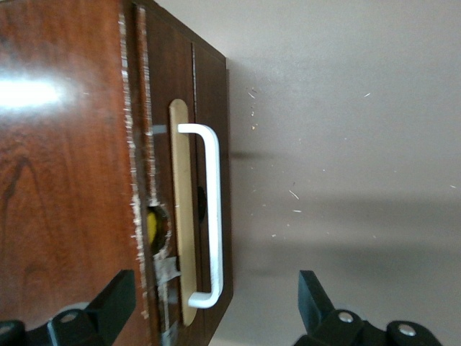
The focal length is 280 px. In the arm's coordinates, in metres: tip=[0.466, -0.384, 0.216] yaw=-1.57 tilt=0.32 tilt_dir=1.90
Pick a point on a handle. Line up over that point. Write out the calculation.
Handle: at (200, 299)
Spot straight below the gripper: (275, 191)
Error right in the picture ≈ -0.039 m
Error up in the picture ≈ -0.061 m
Picture right, in the arm's axes = (cos(yaw), sin(yaw)) = (cos(-1.57), sin(-1.57)) = (0.001, -1.000)
Picture up, in the arm's axes = (-sin(yaw), cos(yaw)) = (1.000, 0.001)
Move = error right * picture right + error up * picture up = -0.039 * (0.001, -1.000) + (-0.061) * (1.000, 0.001) = (-0.061, 0.039) m
Goal = tip + move = (0.466, -0.384) + (-0.061, 0.039) = (0.405, -0.345) m
Distance to move = sqrt((-0.061)^2 + 0.039^2) = 0.072 m
Already lined up (within 0.02 m)? 0.072 >= 0.02, so no
